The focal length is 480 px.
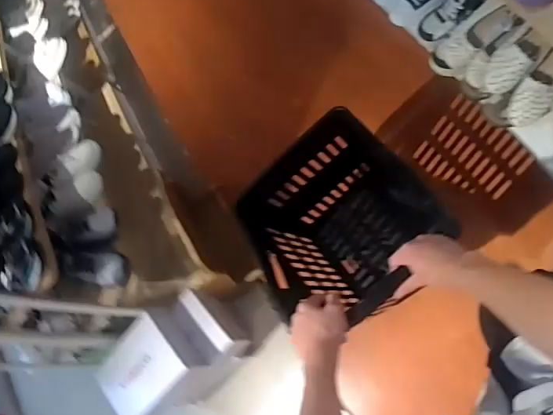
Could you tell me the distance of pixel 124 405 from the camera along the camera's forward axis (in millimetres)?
1280

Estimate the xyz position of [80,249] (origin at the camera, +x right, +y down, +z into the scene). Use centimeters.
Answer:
(-52.6, 11.9, 121.6)

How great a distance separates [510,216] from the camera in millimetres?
1269

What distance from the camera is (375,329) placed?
1337 mm

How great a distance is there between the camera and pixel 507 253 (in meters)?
1.255

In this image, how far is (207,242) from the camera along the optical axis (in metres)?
1.597

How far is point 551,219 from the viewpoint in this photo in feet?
3.962

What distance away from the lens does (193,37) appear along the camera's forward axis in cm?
176.7

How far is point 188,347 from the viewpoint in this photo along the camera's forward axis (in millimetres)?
1330

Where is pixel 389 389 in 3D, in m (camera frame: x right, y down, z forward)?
(0.336, 0.562, 1.374)

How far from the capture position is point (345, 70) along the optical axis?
145.3 cm
